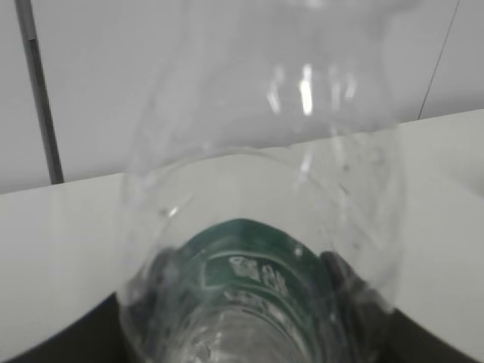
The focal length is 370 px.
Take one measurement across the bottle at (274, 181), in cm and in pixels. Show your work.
Physical span ≈ 21.5 cm
Edges: (124, 181), (401, 181)
Span in the image = 401 − 124 = 277 px
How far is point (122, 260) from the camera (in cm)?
20.7
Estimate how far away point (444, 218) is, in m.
0.262
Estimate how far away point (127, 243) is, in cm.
21.9
